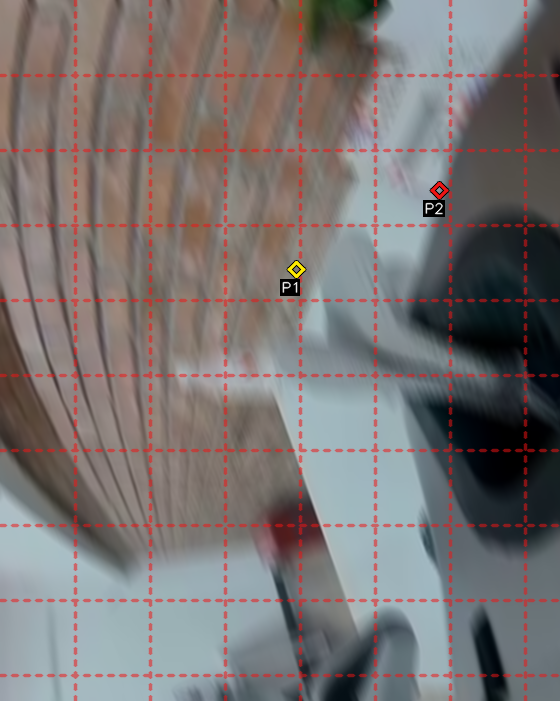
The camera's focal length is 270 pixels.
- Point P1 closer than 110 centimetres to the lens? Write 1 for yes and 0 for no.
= 1
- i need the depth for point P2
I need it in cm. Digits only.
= 21.4
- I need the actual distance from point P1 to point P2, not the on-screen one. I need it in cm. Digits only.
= 27.8
